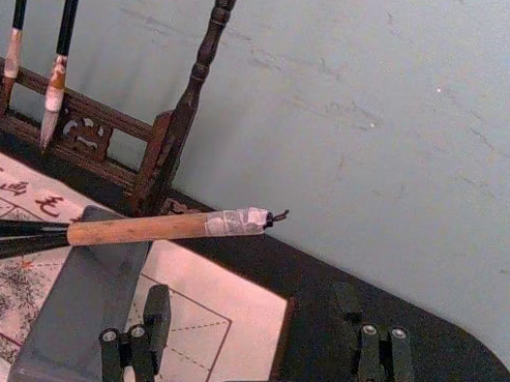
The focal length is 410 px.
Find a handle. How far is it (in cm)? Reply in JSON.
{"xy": [240, 222], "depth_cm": 21.7}
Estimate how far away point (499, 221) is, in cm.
38.3
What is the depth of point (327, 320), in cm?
36.1
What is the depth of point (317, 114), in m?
0.394
